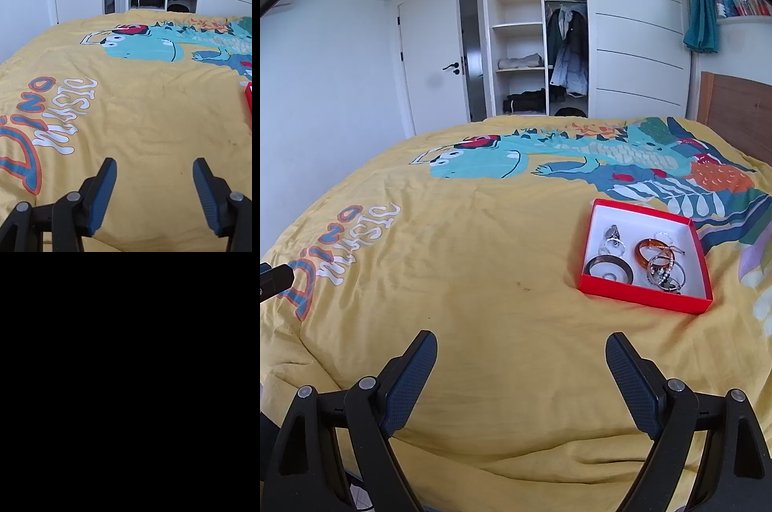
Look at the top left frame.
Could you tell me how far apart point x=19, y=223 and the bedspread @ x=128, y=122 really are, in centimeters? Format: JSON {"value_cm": 35.4}
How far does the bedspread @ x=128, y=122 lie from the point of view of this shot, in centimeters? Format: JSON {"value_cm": 40.8}
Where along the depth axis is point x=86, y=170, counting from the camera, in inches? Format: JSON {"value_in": 12.6}
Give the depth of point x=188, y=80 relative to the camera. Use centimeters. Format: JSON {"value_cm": 51.1}
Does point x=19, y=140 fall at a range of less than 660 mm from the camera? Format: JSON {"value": true}
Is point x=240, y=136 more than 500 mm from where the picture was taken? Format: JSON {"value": false}
